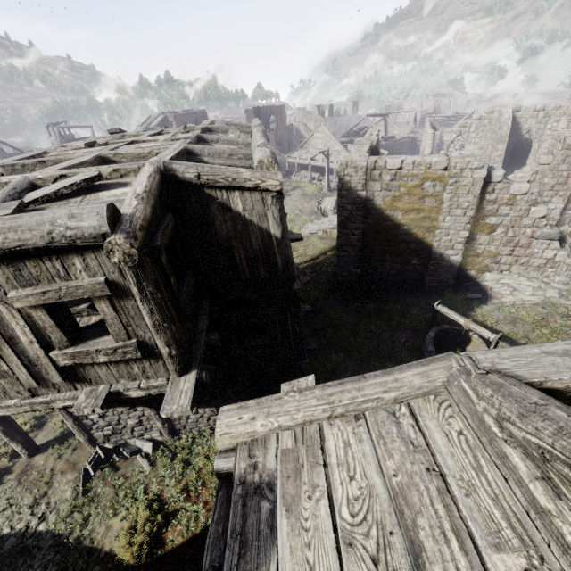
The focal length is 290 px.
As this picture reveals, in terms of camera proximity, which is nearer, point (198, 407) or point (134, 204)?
point (134, 204)

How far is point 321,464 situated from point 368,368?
379 inches

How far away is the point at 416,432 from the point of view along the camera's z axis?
94.4 inches

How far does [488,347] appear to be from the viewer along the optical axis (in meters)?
11.0

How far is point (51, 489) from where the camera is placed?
859 cm

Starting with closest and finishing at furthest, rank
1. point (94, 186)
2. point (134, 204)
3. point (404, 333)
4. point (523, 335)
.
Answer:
1. point (134, 204)
2. point (94, 186)
3. point (523, 335)
4. point (404, 333)

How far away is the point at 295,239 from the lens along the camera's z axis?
948cm

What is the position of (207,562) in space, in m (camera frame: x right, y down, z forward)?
(-0.63, 2.23, 2.30)

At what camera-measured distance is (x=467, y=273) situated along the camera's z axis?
47.3ft

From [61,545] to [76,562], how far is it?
0.75 m

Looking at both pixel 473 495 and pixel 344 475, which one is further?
pixel 344 475

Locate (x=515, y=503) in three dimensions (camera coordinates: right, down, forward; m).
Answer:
(1.46, 1.39, 1.82)

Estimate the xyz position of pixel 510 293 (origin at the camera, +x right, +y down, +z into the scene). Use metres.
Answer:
(10.34, 0.35, 13.10)

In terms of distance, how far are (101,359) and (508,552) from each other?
17.3 feet

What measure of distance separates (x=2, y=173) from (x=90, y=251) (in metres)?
6.15

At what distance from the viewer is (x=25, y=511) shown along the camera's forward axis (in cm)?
812

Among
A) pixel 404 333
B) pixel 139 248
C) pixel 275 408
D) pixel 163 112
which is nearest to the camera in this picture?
pixel 275 408

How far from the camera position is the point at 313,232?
25234 mm

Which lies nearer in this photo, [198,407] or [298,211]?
[198,407]

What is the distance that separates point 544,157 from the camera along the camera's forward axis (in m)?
14.8

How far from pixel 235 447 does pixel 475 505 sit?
6.59 ft

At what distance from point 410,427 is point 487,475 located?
57 cm

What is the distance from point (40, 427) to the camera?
35.0 ft
